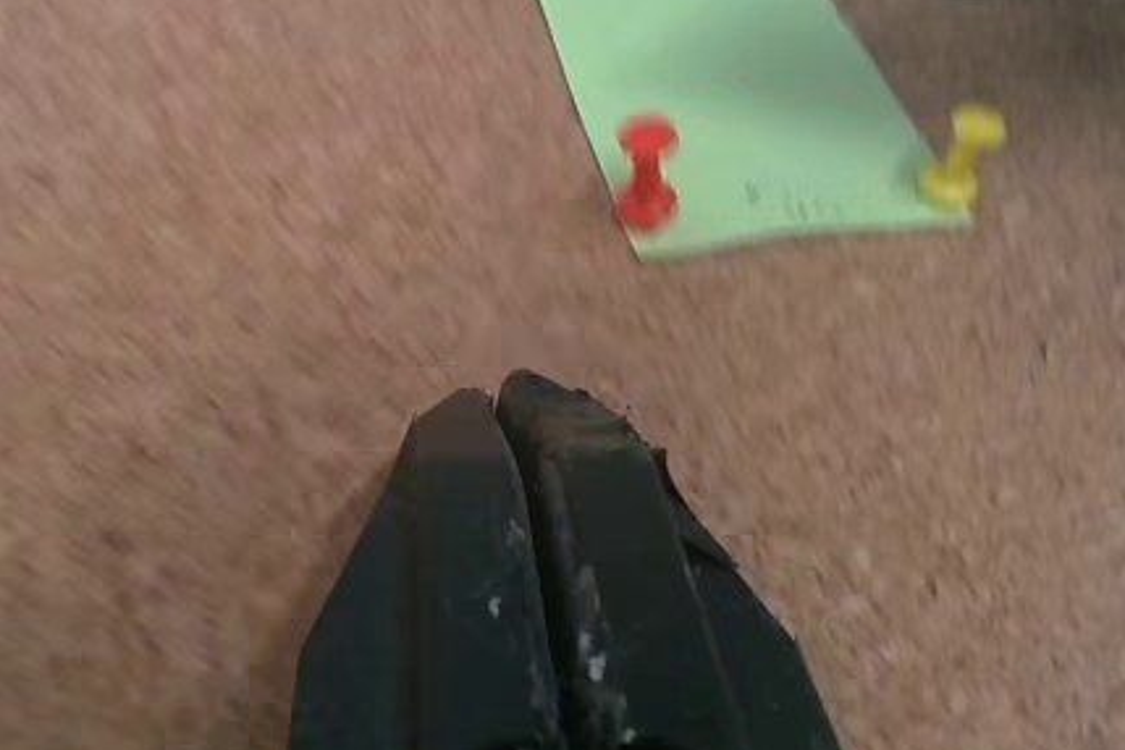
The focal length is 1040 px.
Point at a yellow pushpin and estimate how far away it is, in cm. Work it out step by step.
Position in the image: (961, 158)
Opposite edges: (939, 206), (990, 106)
Apparent size = √((990 − 939)² + (206 − 106)²) = 112 px
Physical size ≈ 1.5 cm
Distance from the camera = focal length × physical size / apparent size = 1040 × 1.5 / 112 = 13.9 cm
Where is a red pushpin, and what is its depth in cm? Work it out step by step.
Position in the image: (643, 169)
Opposite edges: (647, 116), (647, 232)
Apparent size = 232 − 116 = 116 px
Physical size ≈ 1.5 cm
Distance from the camera = focal length × physical size / apparent size = 1040 × 1.5 / 116 = 13.4 cm
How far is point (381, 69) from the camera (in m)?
0.142
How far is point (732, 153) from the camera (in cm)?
14.2
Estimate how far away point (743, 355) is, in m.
0.120
